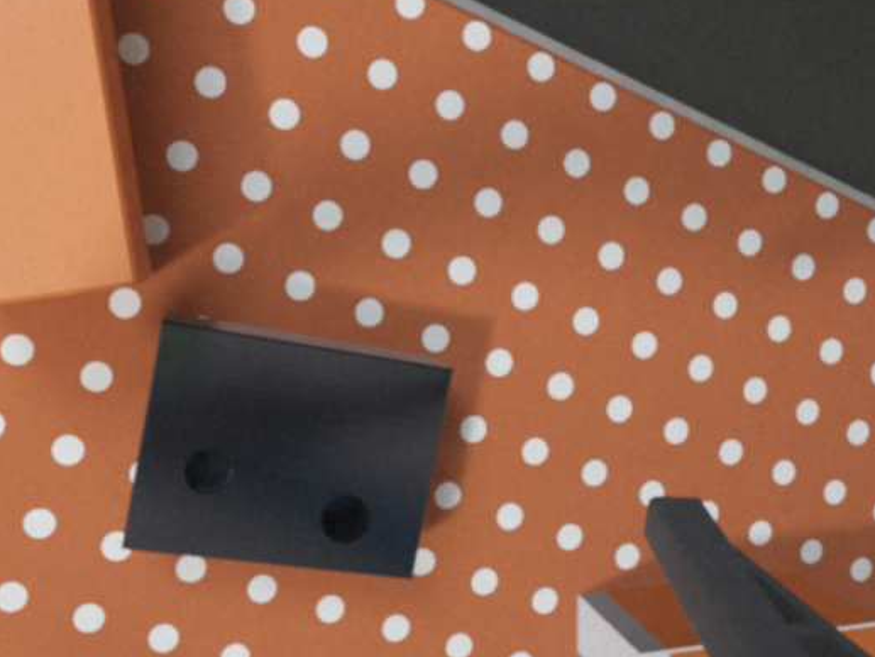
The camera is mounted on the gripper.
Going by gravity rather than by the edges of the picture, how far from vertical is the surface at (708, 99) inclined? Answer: 0°
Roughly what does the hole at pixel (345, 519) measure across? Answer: 1 cm
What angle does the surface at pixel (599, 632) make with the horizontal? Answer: 90°
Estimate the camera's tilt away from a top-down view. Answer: 17°
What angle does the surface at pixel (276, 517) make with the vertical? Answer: 90°
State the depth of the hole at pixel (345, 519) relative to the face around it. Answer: 1 cm
